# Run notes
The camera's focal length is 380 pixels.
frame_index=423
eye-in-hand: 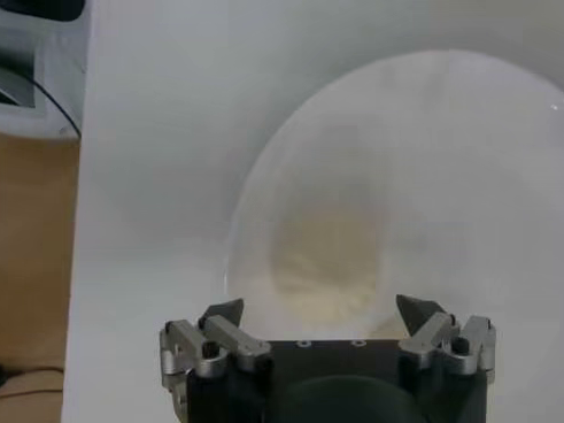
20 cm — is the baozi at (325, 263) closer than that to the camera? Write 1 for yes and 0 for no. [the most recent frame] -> 0
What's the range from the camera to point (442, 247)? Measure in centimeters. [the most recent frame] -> 28.5 cm
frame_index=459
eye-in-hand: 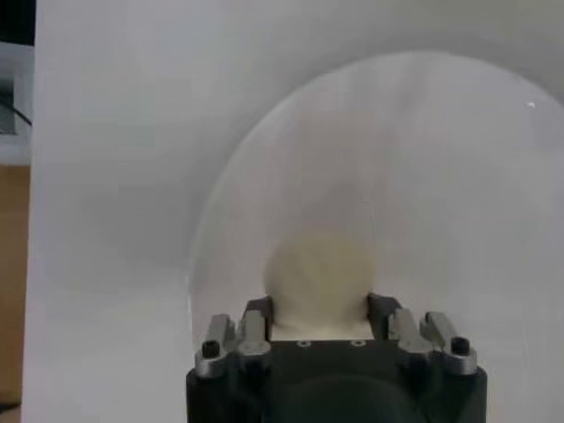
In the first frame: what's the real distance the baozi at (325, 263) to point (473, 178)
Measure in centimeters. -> 13.1 cm
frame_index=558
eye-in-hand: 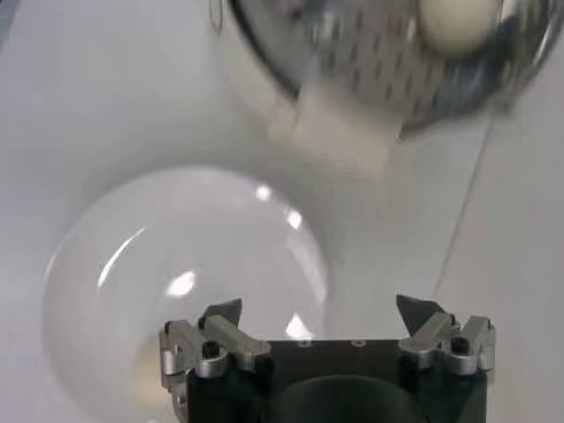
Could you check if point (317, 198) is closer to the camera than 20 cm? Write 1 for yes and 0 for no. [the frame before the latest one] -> 0
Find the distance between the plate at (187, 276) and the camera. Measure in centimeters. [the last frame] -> 44.8 cm
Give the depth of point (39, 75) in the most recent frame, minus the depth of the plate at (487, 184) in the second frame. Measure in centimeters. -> 13.3 cm
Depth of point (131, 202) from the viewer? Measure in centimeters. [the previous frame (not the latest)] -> 25.8 cm
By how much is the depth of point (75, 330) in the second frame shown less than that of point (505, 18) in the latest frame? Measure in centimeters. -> 7.9 cm
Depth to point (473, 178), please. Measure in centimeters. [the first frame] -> 28.2 cm
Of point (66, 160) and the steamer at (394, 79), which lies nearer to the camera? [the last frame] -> the steamer at (394, 79)
